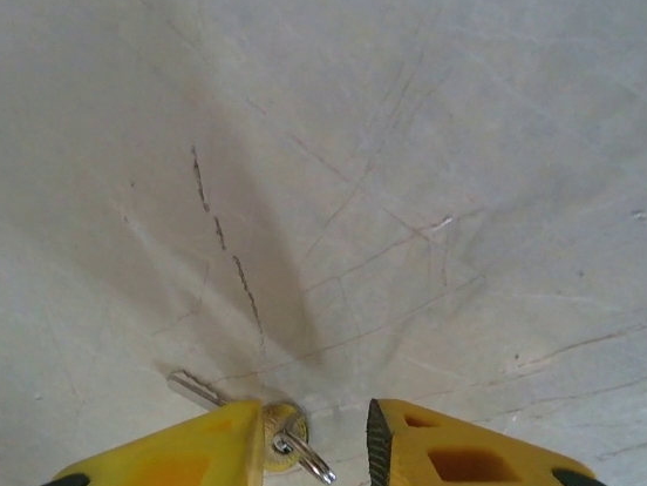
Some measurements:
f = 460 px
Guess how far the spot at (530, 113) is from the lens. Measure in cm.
8.0 centimetres
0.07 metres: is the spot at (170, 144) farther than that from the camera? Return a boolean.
true
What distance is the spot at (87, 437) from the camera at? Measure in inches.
4.3 inches
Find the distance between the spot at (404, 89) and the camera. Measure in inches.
3.2 inches
